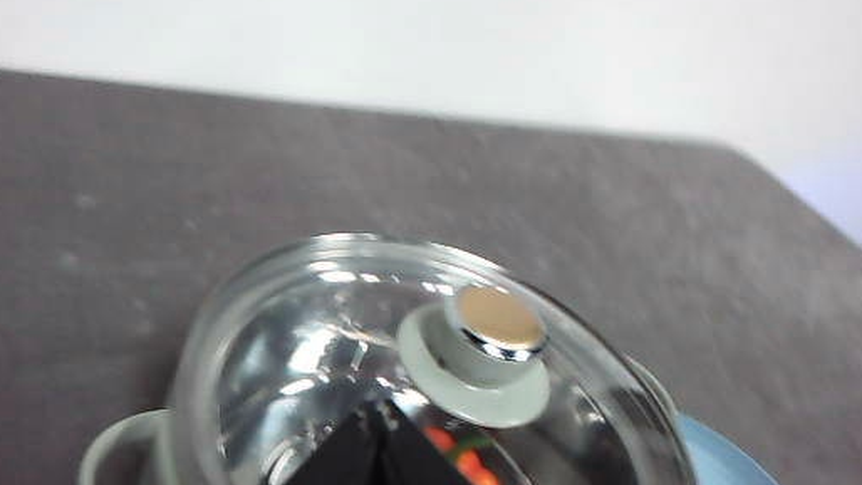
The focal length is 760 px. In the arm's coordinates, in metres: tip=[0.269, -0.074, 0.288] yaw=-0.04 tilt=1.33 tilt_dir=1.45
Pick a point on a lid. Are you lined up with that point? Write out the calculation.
Lid: at (336, 321)
Going straight down, the gripper lands: below the image
Offset right in the image ≈ 0.023 m
Offset up in the image ≈ 0.216 m
Image right, in the arm's axes = (cos(yaw), sin(yaw)) = (cos(-0.04), sin(-0.04)) = (0.999, -0.040)
Image up, in the arm's axes = (-sin(yaw), cos(yaw)) = (0.040, 0.999)
Move = offset right × image right + offset up × image up = 0.023 × (0.999, -0.040) + 0.216 × (0.040, 0.999) = (0.032, 0.215) m
New position = tip + move = (0.269, -0.074) + (0.032, 0.215) = (0.301, 0.141) m
Distance to move = √(0.032² + 0.215²) = 0.217 m
Lined up (within 0.02 m)? 0.217 ≥ 0.02, so no
